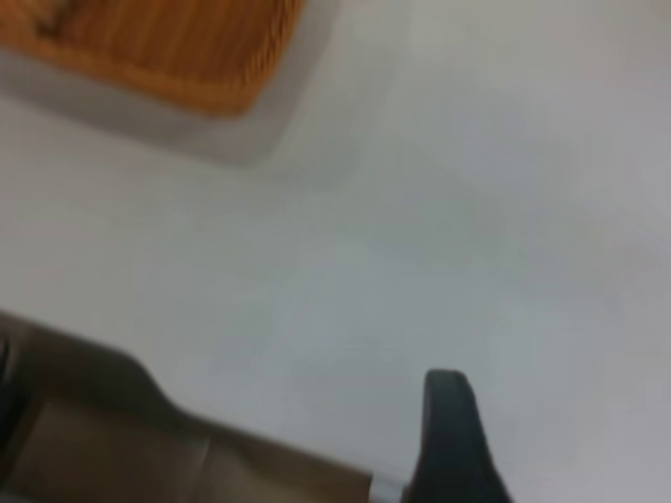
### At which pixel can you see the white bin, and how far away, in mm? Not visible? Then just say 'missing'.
missing

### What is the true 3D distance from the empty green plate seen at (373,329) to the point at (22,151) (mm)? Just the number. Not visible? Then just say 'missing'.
missing

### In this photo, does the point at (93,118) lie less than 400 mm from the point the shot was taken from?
no

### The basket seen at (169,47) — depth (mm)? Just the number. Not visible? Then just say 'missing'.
498

